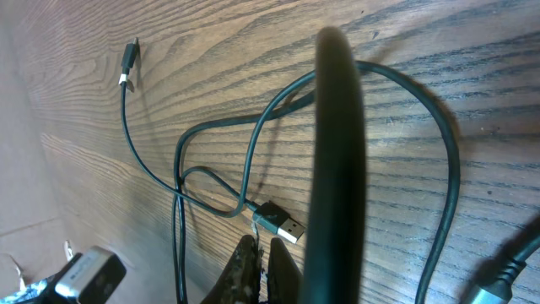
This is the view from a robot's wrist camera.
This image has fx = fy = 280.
Operator: The plug seen at (271, 216) less wide than 0.03 m?
Options: No | Yes
Robot: Yes
Operator: The plug seen at (271, 216) — how long is it?
Options: 0.004 m | 0.007 m | 0.015 m | 0.032 m
Robot: 0.032 m
